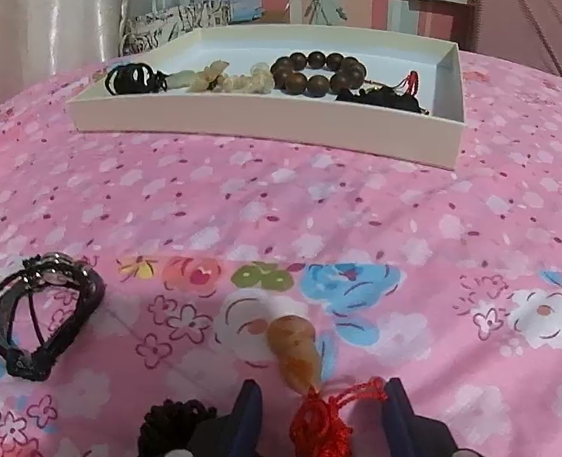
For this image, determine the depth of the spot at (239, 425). 8.5cm
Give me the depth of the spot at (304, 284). 15.9cm
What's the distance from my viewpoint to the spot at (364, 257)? 16.8cm
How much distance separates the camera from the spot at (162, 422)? 10.4cm
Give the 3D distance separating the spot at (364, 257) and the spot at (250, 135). 13.7cm
